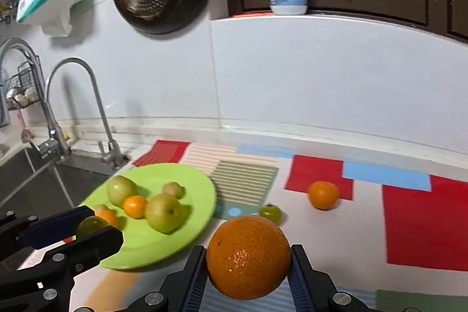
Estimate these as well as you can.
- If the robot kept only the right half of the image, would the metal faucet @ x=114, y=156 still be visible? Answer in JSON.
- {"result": "no"}
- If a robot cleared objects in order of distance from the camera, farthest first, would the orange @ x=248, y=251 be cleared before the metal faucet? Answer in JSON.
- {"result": "no"}
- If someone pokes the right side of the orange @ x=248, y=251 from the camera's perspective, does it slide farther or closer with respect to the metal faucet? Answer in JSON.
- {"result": "closer"}
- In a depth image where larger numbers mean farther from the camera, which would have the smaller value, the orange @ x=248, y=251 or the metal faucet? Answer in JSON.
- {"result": "the orange"}
